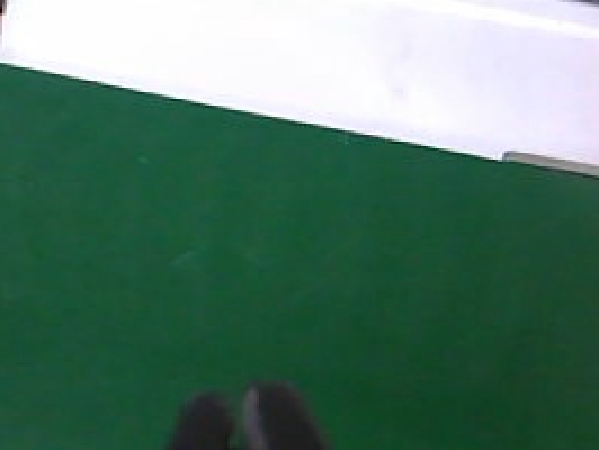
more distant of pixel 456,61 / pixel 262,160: pixel 456,61
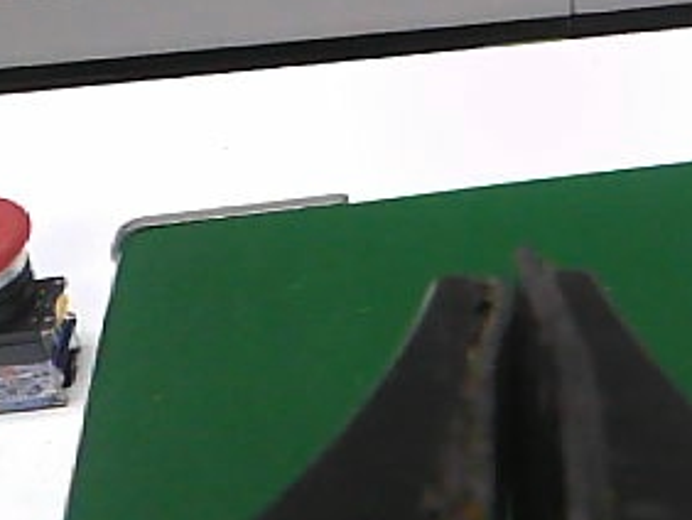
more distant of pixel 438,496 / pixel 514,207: pixel 514,207
